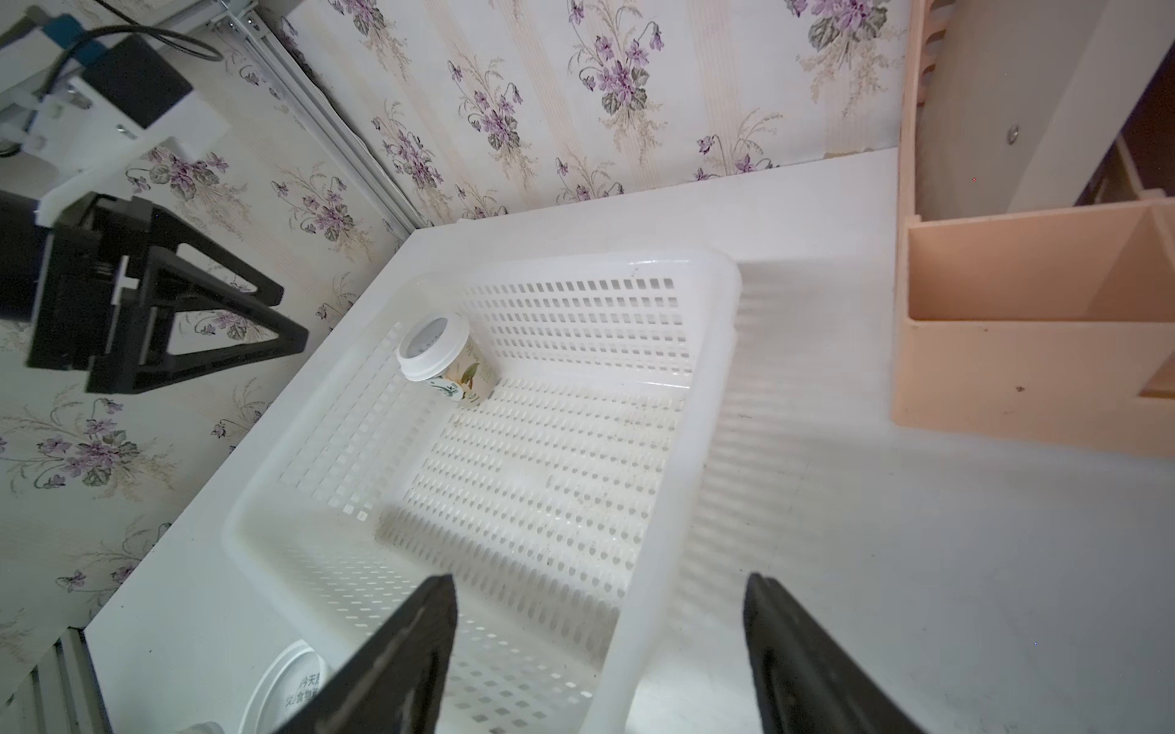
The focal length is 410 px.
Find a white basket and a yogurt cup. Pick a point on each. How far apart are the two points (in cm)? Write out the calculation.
White basket: pixel (532, 493), depth: about 33.7 cm
Yogurt cup: pixel (438, 355), depth: about 37.6 cm
Gap in the image plane: about 14.0 cm
Depth gap = 37.6 - 33.7 = 3.9 cm
Total distance = sqrt(gap in the image plane^2 + depth gap^2) = sqrt(14.0^2 + 3.9^2) = 14.5 cm
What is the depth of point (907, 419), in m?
0.24
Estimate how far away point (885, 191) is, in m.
0.37
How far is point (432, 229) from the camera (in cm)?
78.9
